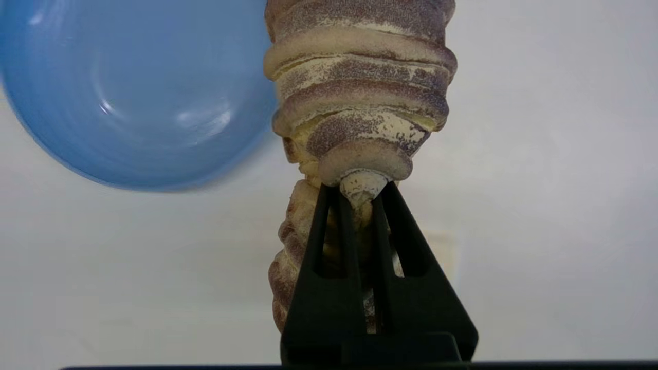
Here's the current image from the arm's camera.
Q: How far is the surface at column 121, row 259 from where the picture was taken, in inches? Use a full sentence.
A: Seen from the camera, the surface at column 121, row 259 lies at a depth of 10.0 in.
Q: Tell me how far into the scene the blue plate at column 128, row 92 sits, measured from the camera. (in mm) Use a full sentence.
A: The blue plate at column 128, row 92 is at a depth of 248 mm.
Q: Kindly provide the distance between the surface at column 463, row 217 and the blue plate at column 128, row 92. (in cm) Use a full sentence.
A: The distance of the surface at column 463, row 217 from the blue plate at column 128, row 92 is about 27.3 cm.
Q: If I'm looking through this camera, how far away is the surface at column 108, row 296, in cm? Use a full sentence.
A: In this image, the depth of the surface at column 108, row 296 is roughly 25.4 cm.
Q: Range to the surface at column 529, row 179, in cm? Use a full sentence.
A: In this image, the depth of the surface at column 529, row 179 is roughly 25.7 cm.
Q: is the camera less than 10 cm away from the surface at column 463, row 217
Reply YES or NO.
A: NO
